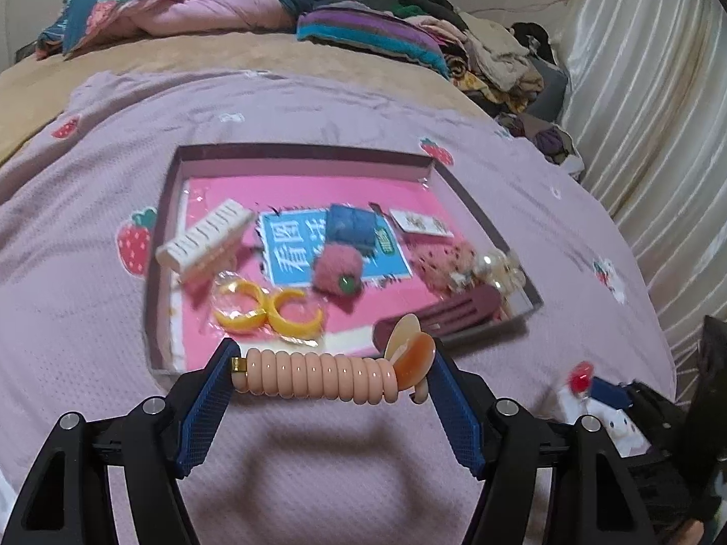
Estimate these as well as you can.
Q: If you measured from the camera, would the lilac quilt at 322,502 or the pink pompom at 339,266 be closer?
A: lilac quilt
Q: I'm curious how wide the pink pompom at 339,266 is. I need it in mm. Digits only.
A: 34
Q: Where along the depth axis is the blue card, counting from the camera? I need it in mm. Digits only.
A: 265
